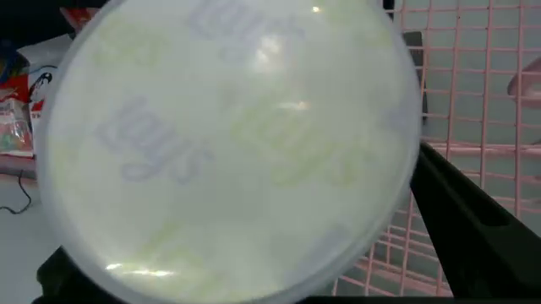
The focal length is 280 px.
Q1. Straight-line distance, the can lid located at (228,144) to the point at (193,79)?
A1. 0.018 m

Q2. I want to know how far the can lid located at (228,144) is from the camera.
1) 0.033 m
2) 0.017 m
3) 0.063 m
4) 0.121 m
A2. 3)

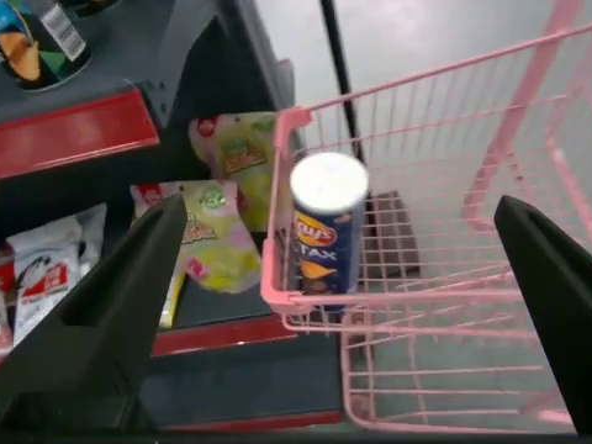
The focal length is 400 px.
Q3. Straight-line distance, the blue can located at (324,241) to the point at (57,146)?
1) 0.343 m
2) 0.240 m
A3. 2)

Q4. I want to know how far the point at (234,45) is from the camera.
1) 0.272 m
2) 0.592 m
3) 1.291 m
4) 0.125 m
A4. 2)

